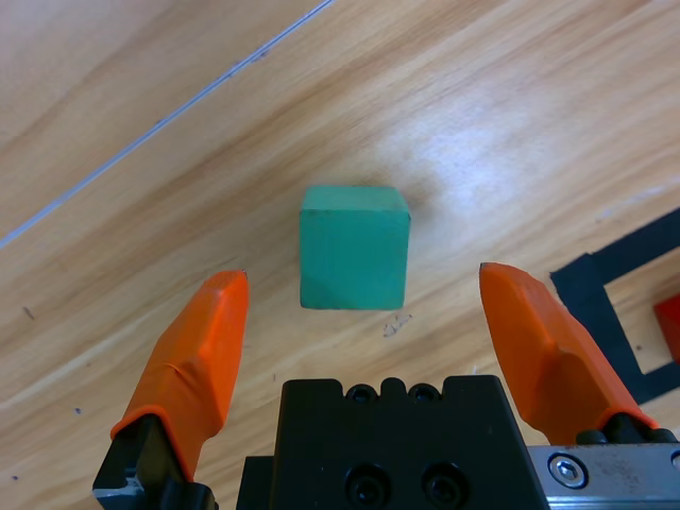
Let me know the depth of the green cube near (353, 248). I need it in inches.
Answer:
~6.1 inches.
How wide is the green cube near (353, 248) from the gripper's point of view? I need it in inches.
Answer:
~1.6 inches.
depth from camera for the red cube near (669, 324)
I need it in inches.
Answer:
~8.0 inches.
What is the true 3D distance from the tape square near (627, 267) to the green cube near (353, 248)? I need it in inches.
Answer:
~5.6 inches.
What's the depth to the tape square near (627, 267)? I need it in inches.
Answer:
~7.9 inches.
